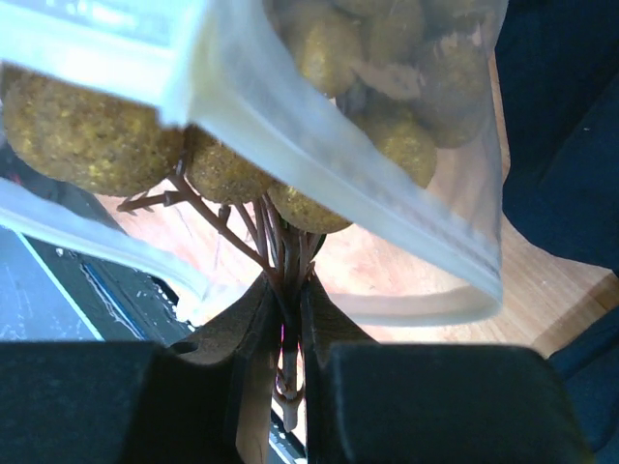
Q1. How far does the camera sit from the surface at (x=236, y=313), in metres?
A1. about 0.098 metres

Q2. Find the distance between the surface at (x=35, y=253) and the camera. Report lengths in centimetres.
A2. about 44.8 centimetres

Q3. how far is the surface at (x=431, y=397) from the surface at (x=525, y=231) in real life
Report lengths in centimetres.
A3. about 19.3 centimetres

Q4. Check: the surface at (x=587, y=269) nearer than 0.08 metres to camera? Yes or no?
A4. no

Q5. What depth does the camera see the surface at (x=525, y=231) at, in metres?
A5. about 0.193 metres

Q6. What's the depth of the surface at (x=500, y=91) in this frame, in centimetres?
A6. about 21.1 centimetres

